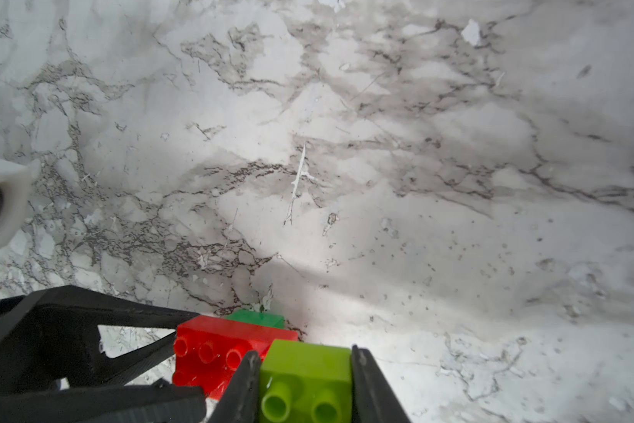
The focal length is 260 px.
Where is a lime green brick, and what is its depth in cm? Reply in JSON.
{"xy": [304, 372], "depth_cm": 7.7}
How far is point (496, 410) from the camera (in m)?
0.126
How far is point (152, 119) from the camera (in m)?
0.203
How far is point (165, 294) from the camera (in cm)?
19.3
